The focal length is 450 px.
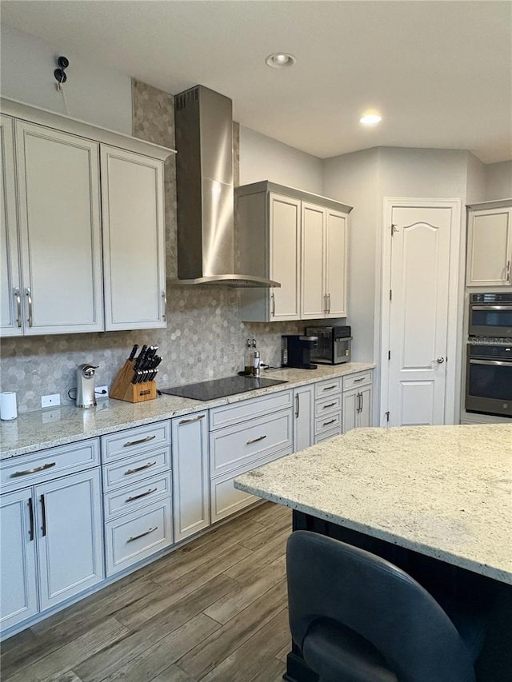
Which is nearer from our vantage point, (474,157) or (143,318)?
(143,318)

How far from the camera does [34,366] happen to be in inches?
97.8

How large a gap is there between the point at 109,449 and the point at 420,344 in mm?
3216

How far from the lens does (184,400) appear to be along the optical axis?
9.20ft

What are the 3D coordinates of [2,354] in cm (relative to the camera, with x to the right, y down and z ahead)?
(-134, 7, 236)

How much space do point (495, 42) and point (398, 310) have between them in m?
2.28

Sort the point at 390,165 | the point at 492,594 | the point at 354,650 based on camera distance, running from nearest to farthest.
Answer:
the point at 354,650 → the point at 492,594 → the point at 390,165

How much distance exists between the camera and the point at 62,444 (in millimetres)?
2035

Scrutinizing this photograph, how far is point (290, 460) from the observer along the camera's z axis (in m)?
1.72

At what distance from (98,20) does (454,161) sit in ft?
11.1

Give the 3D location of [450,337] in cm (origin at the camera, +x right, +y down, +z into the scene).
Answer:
(190, -3, 437)

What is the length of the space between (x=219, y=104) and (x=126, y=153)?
37.1 inches

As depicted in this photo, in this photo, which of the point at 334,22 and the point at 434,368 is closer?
the point at 334,22

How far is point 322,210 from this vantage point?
13.4 ft

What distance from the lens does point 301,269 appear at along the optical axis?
3.90 metres

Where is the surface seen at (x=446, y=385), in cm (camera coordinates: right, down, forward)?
(188, 44, 441)

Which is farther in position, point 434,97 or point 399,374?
point 399,374

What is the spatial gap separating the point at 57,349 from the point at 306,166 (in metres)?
3.02

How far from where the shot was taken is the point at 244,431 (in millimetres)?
3045

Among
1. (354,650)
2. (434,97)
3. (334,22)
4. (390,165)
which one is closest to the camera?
(354,650)

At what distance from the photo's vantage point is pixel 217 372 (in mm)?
3584

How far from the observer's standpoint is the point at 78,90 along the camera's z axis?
2.64 metres

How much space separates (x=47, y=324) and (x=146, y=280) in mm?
663
